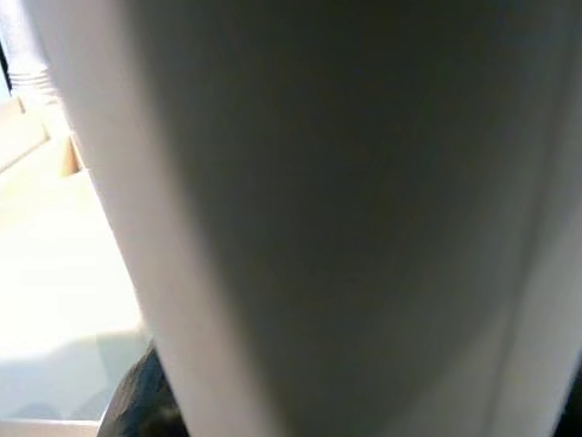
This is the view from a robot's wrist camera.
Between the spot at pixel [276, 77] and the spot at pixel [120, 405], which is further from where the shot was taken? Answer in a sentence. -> Of the spot at pixel [120, 405] and the spot at pixel [276, 77], the one farther from the camera is the spot at pixel [120, 405].
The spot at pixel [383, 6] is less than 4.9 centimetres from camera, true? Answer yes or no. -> yes
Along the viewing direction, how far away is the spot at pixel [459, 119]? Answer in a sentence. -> The depth of the spot at pixel [459, 119] is 4.4 centimetres.
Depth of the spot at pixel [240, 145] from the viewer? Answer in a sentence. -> The spot at pixel [240, 145] appears at a camera distance of 4.6 centimetres.
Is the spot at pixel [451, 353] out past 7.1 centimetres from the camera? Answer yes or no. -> no
